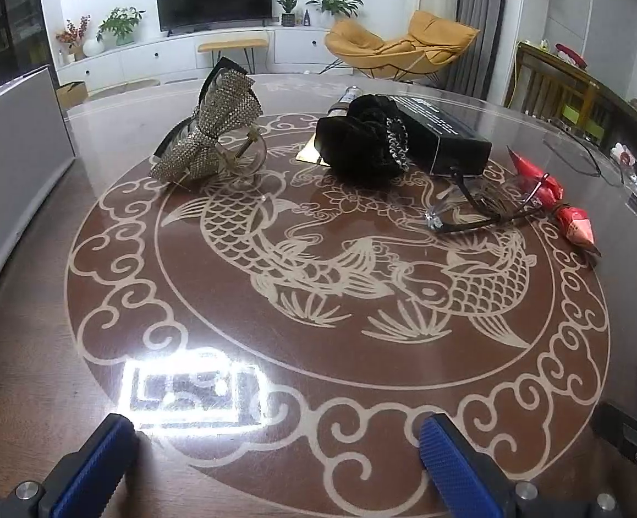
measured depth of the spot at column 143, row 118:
32 cm
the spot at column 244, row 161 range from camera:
24 cm
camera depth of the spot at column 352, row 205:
21 cm
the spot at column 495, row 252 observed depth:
19 cm
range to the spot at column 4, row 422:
9 cm
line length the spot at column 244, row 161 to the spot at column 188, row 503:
22 cm
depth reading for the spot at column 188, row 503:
8 cm
